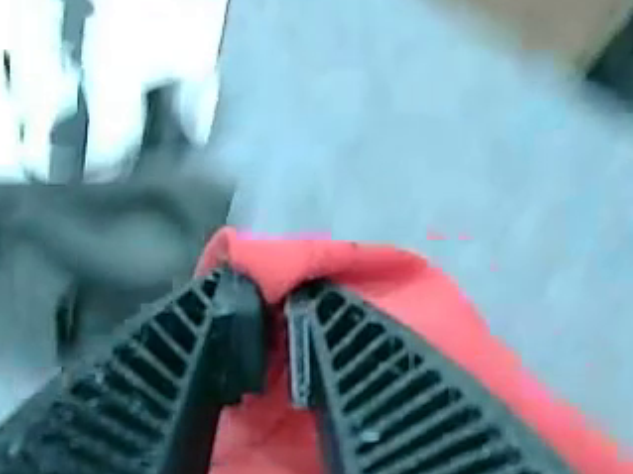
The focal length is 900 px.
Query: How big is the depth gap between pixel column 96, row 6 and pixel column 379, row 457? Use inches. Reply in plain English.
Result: by 15.1 in
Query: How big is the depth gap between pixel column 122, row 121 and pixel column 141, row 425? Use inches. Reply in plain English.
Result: by 13.5 in
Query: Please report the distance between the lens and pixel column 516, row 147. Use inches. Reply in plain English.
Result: Maybe 19.3 in.
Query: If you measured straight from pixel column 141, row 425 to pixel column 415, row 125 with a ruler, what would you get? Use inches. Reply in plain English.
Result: Approximately 15.8 in.
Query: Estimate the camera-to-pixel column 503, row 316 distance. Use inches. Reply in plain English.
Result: Roughly 17.2 in.
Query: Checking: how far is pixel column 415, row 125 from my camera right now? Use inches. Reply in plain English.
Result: 19.0 in from the camera.
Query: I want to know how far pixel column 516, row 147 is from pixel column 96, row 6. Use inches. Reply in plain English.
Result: I'd say 9.5 in.
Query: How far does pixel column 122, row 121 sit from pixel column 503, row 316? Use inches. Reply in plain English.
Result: The distance is about 8.1 in.
